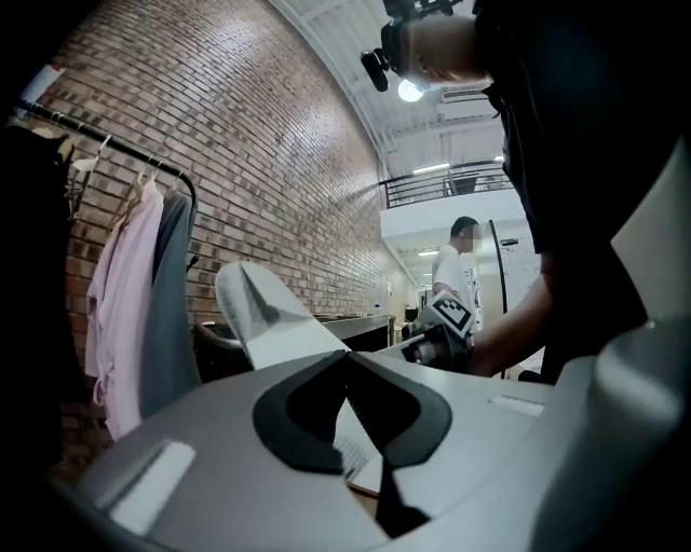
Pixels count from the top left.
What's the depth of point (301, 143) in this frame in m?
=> 1.19 m
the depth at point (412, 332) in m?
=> 0.23 m
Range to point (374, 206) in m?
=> 2.90 m
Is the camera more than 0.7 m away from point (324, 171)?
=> yes
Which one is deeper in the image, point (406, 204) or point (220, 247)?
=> point (406, 204)
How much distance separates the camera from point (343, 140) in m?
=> 2.01 m
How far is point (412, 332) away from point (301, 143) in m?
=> 1.65 m
